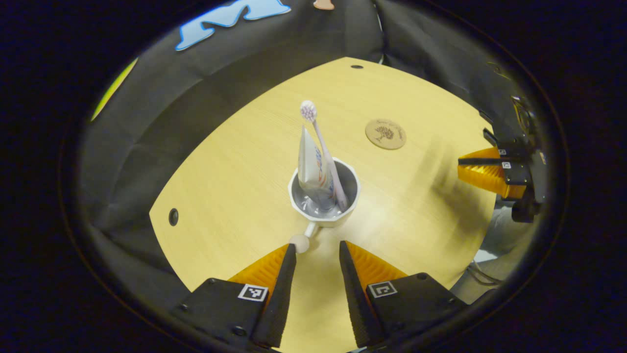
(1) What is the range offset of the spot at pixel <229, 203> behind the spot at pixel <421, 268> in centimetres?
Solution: 11.0 cm.
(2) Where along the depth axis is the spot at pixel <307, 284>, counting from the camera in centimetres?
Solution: 21.8 cm.
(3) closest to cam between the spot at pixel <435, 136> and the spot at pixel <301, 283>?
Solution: The spot at pixel <301, 283>.
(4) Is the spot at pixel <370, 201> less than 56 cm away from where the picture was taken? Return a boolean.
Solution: True
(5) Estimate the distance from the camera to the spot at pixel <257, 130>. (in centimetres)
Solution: 37.4 cm.
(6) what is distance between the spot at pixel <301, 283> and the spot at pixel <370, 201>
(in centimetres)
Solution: 21.1 cm.
